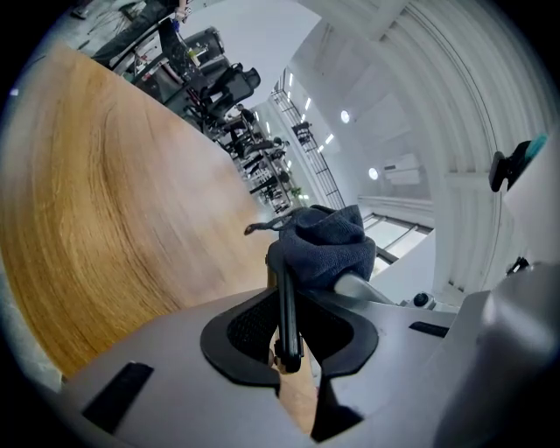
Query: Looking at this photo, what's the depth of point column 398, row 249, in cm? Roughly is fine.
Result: Looks like 321cm.
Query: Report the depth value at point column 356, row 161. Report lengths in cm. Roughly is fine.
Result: The camera is 522cm from point column 356, row 161.
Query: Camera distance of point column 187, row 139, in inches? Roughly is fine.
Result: Looks like 14in.
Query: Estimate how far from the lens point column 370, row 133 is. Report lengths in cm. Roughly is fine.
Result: 389cm, roughly.
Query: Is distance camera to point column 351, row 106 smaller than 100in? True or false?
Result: false
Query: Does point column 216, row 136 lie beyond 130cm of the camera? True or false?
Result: true
